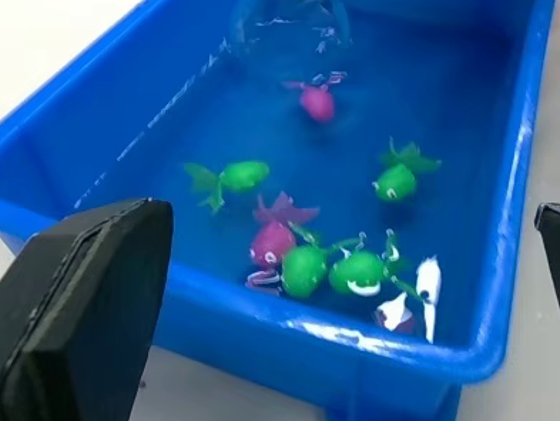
### Between the spot at (93, 277) and the toy fish @ (314, 99), which is further from where the shot was taken?
the toy fish @ (314, 99)

### Who's farther from the camera here, the spot at (131, 380) or the spot at (91, 197)?
the spot at (91, 197)

### I need the actual distance from the spot at (91, 197) to the spot at (488, 374), not the on-screen one. Say it as you would aloud.
nineteen centimetres

### Is the spot at (97, 277) further away from the camera than the spot at (258, 177)? Yes or no?
no

### From the camera, how far is the spot at (488, 374)? Say it as you would aloud.
fifteen centimetres

### Estimate how far from the lens the spot at (419, 231) is. Say it as you would aloud.
twenty-six centimetres

